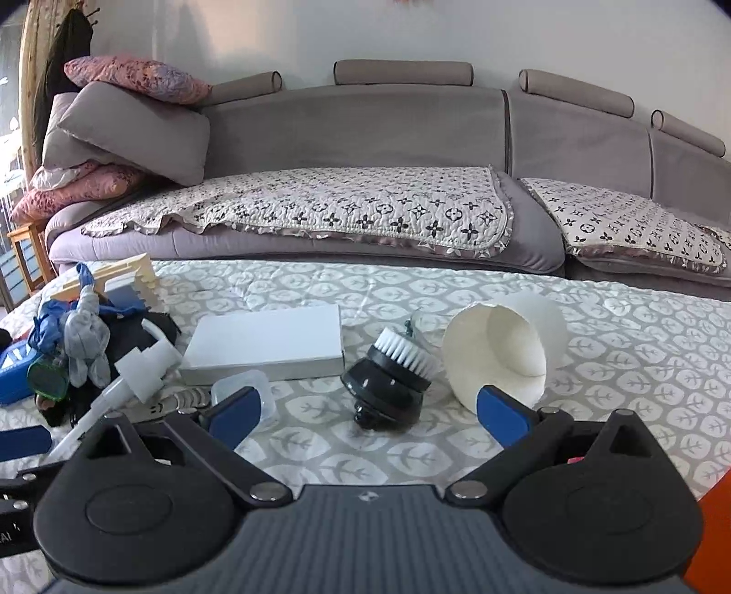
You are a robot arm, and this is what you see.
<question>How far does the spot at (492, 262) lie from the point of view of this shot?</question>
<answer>About 63.2 centimeters.</answer>
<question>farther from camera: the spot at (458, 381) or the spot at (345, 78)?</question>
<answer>The spot at (345, 78).</answer>
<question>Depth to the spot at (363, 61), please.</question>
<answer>About 108.5 centimeters.</answer>
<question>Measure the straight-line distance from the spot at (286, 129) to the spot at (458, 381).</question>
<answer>About 139.1 centimeters.</answer>
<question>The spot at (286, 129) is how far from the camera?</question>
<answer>About 123.8 centimeters.</answer>
